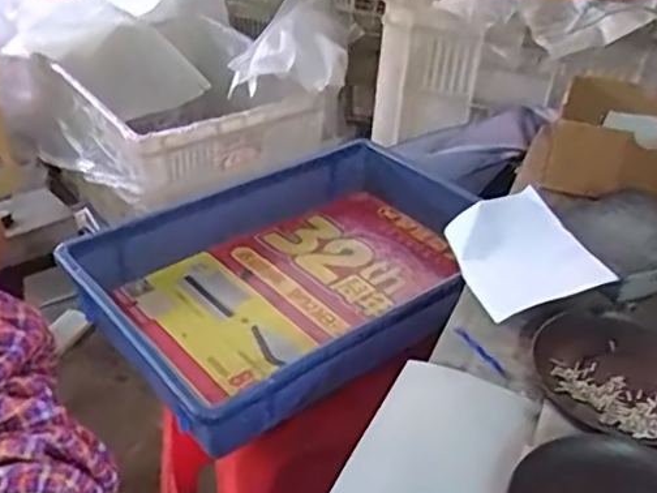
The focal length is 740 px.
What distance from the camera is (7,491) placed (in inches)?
11.66

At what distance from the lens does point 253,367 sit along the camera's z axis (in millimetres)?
691

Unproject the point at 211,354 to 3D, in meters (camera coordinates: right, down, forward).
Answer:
(-0.112, 0.104, 0.704)

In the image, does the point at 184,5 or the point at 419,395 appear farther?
the point at 184,5

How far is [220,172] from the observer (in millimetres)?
1404

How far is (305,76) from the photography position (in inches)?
56.48

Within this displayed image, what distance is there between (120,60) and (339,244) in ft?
3.35

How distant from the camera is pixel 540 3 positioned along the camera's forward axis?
104.1cm

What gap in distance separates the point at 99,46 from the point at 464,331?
1.41 m

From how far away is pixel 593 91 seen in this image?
0.76m

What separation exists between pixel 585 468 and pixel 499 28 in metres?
0.82

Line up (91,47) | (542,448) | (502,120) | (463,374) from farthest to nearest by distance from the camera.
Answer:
(91,47) > (502,120) > (463,374) > (542,448)

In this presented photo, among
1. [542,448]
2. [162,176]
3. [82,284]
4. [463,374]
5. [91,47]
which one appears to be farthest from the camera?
[91,47]

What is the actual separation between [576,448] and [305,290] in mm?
403

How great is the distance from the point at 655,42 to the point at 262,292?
73.3 centimetres

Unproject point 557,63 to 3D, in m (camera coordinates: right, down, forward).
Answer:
(0.323, -0.259, 1.055)

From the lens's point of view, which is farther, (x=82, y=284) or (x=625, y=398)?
(x=82, y=284)

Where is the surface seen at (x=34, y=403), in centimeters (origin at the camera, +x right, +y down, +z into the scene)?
(-13.4, 7.2, 33.0)

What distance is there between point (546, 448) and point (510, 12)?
30.27 inches

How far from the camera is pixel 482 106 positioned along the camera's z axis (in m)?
1.20

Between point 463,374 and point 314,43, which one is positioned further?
point 314,43

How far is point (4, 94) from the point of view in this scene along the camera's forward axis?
159.2cm

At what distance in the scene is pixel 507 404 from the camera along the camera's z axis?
1.505ft
